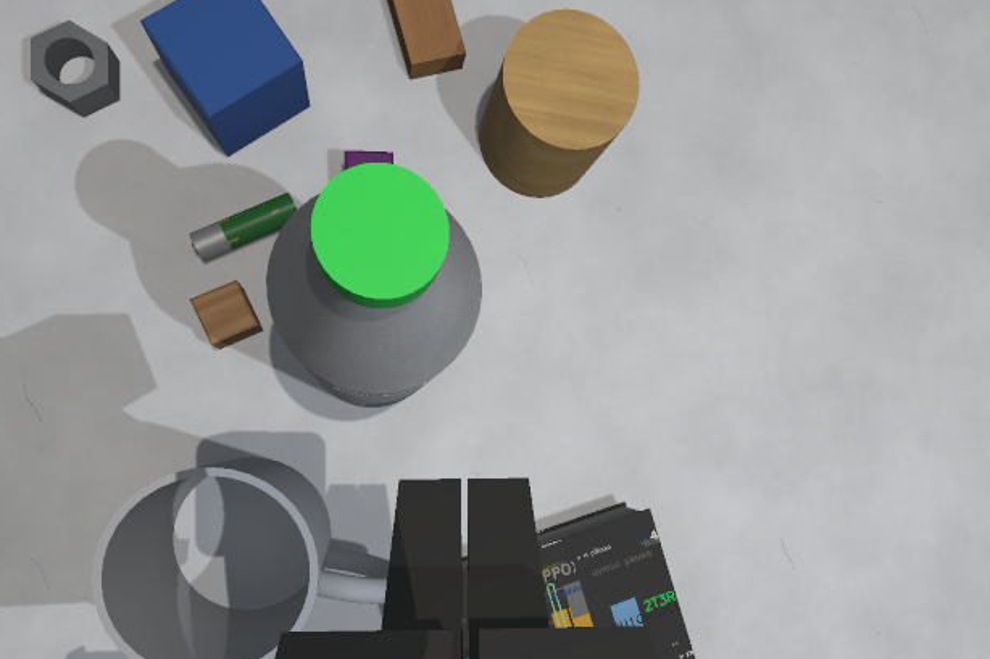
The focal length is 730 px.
how far is the mug away from the gripper tips
(in cm)
=> 25 centimeters.
How far must I translate sideways so my jaws align with the cylinder? (in cm)
=> Right: 4 centimeters.
Does the block at <426, 28> lie on the left-hand or right-hand side of the gripper?
=> Left.
